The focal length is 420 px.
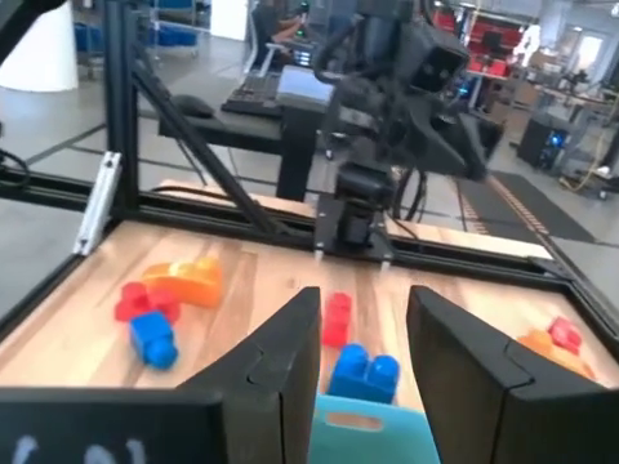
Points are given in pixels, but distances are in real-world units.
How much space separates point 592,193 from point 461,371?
503.2 cm

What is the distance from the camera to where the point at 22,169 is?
27.08 inches

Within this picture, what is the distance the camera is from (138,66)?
554 millimetres

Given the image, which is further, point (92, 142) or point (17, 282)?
point (92, 142)

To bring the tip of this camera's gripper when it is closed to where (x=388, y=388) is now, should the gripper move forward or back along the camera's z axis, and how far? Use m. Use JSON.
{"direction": "forward", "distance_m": 0.282}

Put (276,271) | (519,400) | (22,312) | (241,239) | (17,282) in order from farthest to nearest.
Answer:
(17,282)
(241,239)
(276,271)
(22,312)
(519,400)

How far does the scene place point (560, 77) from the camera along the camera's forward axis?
14.562 feet

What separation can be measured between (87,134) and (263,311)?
3.398m

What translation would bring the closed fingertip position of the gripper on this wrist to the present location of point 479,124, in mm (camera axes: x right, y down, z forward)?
(143, -119, 270)

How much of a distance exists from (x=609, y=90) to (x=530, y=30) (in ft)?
3.523

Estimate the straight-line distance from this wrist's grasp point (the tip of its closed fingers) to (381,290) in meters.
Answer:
0.505

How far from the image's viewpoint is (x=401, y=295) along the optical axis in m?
0.596

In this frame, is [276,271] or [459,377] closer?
[459,377]

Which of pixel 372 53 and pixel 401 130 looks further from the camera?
pixel 372 53

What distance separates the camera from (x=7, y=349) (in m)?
0.409

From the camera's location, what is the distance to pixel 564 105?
4465 mm

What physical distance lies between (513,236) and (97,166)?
2932 mm

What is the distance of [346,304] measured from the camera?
501 mm

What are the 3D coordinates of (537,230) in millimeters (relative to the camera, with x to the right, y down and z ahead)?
(1743, -15, 3107)

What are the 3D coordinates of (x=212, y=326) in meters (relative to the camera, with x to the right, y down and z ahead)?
(-0.111, 0.109, 0.481)

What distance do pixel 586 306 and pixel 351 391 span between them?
445 mm

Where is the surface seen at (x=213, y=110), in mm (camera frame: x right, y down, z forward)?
(-233, -297, 1021)

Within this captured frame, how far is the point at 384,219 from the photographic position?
30.71 inches

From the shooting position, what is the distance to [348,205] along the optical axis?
2.112 feet

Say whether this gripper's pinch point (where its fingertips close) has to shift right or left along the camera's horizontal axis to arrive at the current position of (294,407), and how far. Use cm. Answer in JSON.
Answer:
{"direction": "left", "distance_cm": 1.7}

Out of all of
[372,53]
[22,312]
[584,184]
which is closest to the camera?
[372,53]

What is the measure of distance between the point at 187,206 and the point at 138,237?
106 mm
